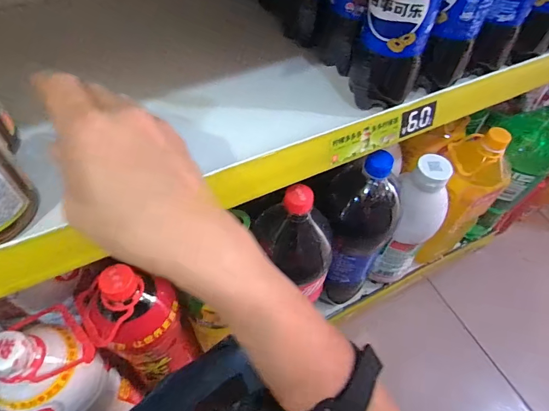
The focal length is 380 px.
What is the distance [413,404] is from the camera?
99.9 centimetres

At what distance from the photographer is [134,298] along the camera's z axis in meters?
0.360

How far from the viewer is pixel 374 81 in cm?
35.1

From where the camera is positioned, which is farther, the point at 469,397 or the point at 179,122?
the point at 469,397

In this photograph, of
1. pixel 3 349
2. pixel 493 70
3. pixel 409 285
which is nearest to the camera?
pixel 3 349

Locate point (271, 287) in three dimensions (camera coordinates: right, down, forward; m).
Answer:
(-0.001, 0.048, 0.224)

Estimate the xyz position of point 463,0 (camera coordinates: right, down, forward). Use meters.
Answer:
(0.158, -0.171, 0.309)

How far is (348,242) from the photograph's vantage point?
0.504m

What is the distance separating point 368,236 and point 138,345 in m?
0.296

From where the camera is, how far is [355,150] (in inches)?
13.91

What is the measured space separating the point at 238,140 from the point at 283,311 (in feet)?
0.556

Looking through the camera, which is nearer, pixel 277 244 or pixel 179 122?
pixel 179 122

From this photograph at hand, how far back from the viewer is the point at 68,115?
0.213 meters

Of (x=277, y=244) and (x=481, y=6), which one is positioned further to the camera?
(x=277, y=244)

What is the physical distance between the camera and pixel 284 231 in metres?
0.412

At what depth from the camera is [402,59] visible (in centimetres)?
32.9

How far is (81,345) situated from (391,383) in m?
0.946

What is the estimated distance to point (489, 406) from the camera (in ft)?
2.555

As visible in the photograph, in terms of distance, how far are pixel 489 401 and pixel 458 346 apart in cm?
11.8

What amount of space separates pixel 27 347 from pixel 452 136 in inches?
22.50

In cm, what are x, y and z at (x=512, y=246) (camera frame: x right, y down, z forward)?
(74.4, 12.7, 115.0)

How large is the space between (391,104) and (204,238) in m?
0.239

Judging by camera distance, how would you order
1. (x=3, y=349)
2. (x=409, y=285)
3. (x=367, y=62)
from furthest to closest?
(x=409, y=285)
(x=367, y=62)
(x=3, y=349)
